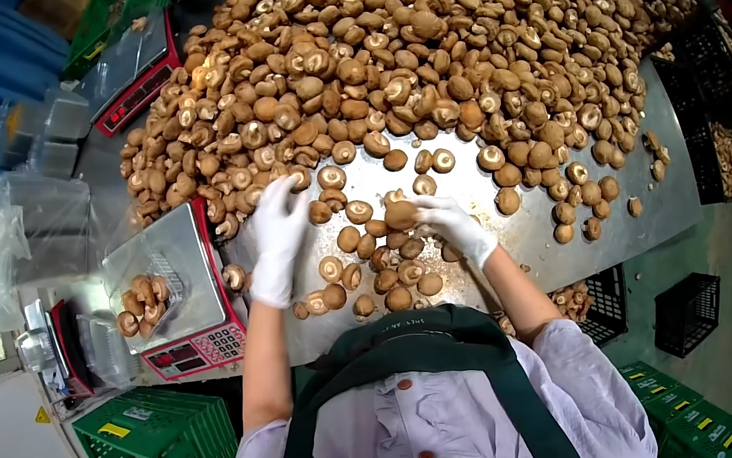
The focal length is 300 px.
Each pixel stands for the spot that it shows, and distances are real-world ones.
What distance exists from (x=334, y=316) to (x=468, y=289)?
249mm

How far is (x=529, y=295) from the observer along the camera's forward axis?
1.220 ft

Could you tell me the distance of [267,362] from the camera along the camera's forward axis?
36.6 cm

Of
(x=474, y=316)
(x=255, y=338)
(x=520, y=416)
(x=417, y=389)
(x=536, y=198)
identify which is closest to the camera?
(x=520, y=416)

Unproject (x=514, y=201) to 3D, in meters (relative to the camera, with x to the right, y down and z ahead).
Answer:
(0.262, -0.053, 0.491)

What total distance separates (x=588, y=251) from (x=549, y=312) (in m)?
0.247

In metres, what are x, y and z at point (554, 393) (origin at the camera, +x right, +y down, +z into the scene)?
(0.169, 0.141, 0.200)

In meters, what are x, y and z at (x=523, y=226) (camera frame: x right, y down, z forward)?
(0.293, -0.010, 0.510)

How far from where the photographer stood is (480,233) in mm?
399

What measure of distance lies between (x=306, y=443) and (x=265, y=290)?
21.9 centimetres

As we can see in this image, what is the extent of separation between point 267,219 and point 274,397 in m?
0.247

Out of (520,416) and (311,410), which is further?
(311,410)

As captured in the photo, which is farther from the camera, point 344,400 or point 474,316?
point 474,316

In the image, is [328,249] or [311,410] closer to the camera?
[311,410]

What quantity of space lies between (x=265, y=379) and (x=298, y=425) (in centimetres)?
14.1

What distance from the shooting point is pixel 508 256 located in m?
0.394

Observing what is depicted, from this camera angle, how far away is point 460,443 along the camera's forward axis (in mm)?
179

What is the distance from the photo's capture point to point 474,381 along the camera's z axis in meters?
0.225

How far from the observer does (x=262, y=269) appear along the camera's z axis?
0.395 m

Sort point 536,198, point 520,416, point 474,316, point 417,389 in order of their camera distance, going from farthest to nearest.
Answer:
point 536,198 > point 474,316 > point 417,389 > point 520,416

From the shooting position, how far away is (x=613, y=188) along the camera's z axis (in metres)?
0.463

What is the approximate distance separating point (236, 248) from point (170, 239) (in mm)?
136

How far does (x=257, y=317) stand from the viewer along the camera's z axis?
38.3 centimetres
